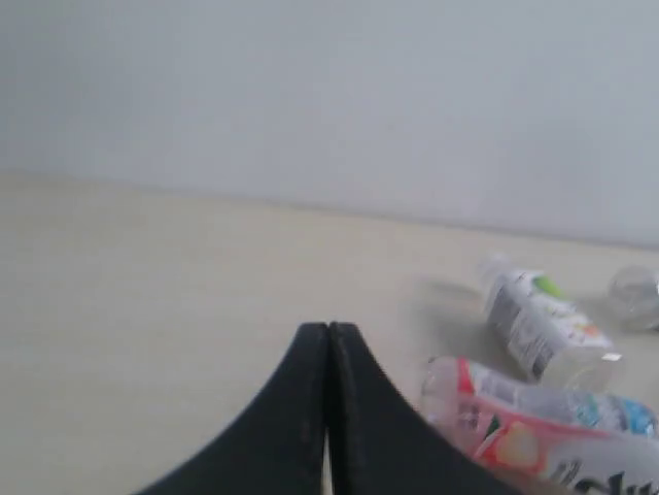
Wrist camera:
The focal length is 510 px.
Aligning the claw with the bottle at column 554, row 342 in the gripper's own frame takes 18.2 centimetres right and 16.3 centimetres down.
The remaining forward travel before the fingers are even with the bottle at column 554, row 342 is 25.4 centimetres.
